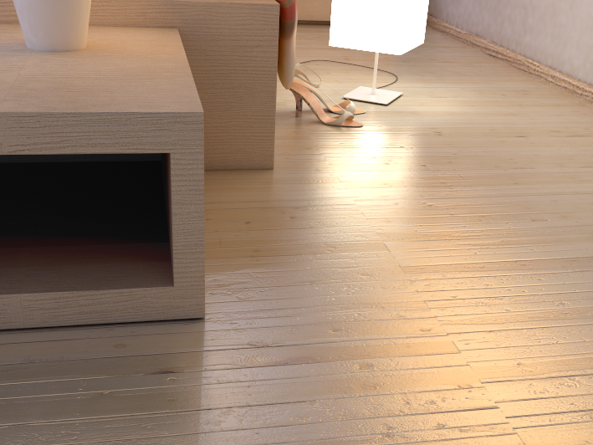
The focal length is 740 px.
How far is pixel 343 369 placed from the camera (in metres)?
0.97

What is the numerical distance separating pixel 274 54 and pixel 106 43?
38cm

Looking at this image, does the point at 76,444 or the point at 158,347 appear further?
the point at 158,347

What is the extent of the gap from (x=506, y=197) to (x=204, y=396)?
93cm

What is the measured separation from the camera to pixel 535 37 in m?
2.84

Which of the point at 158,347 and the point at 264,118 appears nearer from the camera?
the point at 158,347

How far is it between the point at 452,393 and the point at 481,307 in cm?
24

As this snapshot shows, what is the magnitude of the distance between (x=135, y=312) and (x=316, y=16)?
286 cm

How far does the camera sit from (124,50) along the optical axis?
1.29 m

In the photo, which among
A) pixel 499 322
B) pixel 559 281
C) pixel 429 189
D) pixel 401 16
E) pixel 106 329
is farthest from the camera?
pixel 401 16

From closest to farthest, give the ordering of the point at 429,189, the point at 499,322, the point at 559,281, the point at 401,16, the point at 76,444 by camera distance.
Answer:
the point at 76,444, the point at 499,322, the point at 559,281, the point at 429,189, the point at 401,16

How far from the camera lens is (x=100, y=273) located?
1068 mm

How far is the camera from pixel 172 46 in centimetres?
135

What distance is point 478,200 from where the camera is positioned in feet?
5.17

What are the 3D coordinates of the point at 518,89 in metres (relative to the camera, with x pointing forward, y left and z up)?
(2.60, -0.77, 0.46)

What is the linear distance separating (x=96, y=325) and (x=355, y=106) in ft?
4.55

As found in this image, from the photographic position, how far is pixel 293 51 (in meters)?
1.68

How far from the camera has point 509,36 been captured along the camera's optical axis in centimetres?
304

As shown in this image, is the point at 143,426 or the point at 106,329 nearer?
the point at 143,426

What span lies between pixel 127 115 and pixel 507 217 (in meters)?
0.85

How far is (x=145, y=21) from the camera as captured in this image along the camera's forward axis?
59.6 inches

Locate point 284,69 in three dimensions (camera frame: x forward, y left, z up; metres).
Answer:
(1.69, 0.03, 0.35)

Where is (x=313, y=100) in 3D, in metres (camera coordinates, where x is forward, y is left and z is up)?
(2.08, -0.05, 0.34)
